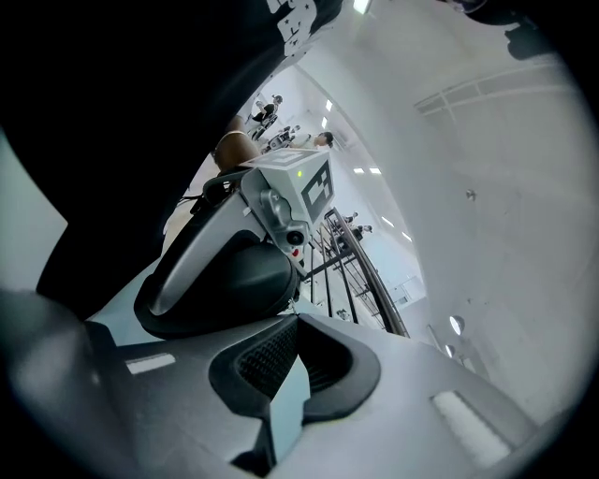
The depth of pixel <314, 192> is 141 millimetres.
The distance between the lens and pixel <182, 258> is 85 millimetres.
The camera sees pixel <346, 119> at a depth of 2028 millimetres.
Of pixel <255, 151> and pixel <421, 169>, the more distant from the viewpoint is pixel <421, 169>.
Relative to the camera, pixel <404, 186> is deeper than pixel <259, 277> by 2293 millimetres.
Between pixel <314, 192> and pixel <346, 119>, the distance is 3057 millimetres.
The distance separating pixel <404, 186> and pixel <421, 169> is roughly 484 millimetres.
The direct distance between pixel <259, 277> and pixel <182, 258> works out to 60 millimetres.
